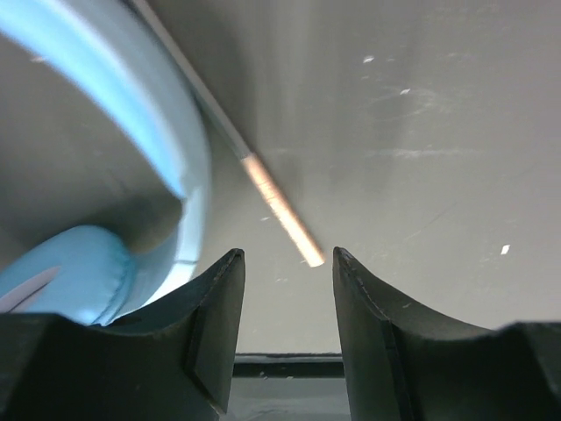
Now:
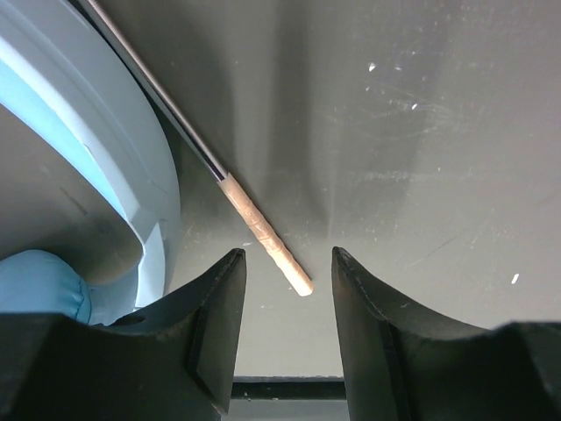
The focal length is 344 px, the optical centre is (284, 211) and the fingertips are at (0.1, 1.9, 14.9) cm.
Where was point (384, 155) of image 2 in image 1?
[383, 135]
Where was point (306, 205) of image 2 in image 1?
[317, 180]
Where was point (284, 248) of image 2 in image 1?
[298, 221]
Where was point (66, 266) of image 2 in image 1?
[113, 237]
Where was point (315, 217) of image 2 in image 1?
[326, 191]
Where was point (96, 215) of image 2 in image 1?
[138, 192]
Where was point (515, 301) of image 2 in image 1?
[507, 272]
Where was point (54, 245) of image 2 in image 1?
[102, 220]
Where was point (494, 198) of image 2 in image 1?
[481, 173]
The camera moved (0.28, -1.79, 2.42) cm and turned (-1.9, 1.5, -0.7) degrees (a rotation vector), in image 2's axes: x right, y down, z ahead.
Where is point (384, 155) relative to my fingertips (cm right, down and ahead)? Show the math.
In image 1: (383, 135)
Lens distortion: small
With the camera's turn undone = (383, 135) rotated by (1.9, -1.5, 0.7) degrees = (375, 125)
Shift in y = 125 − 155 = -30 px
Pixels from centre = 125 − 211 = -86 px
Depth = (focal length × move down − pixels from centre × move ahead) / shift = (344 × (-1.79) − (-86) × 2.42) / (-30) = (-615.76 − (-208.12)) / (-30) = -407.64 / (-30) = 13.6 cm
Right of the camera = (x − centre x) × depth / focal length = (384 − 284) × 13.6 / 344 = 4.0 cm
Down from the camera = (y − centre y) × depth / focal length = (155 − 211) × 13.6 / 344 = -2.2 cm
From the fingertips = (right, down, depth) − fingertips = (4.0, -2.2, 13.6) − (0.1, 1.9, 14.9) = (3.9, -4.1, -1.3) cm
Would closing now pinch that exact spot? no
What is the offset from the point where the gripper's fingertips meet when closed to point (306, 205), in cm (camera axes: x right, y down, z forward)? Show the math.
In image 1: (317, 180)
Lens distortion: small
With the camera's turn undone = (317, 180) rotated by (1.9, -1.5, 0.7) degrees = (308, 169)
Shift in y = 169 − 205 = -36 px
Pixels from centre = 169 − 211 = -42 px
Depth = (focal length × move down − pixels from centre × move ahead) / shift = (344 × (-1.79) − (-42) × 2.42) / (-36) = (-615.76 − (-101.64)) / (-36) = -514.12 / (-36) = 14.3 cm
Right of the camera = (x − centre x) × depth / focal length = (306 − 284) × 14.3 / 344 = 0.9 cm
Down from the camera = (y − centre y) × depth / focal length = (205 − 211) × 14.3 / 344 = -0.2 cm
From the fingertips = (right, down, depth) − fingertips = (0.9, -0.2, 14.3) − (0.1, 1.9, 14.9) = (0.8, -2.1, -0.6) cm
Would closing now pinch that exact spot? no
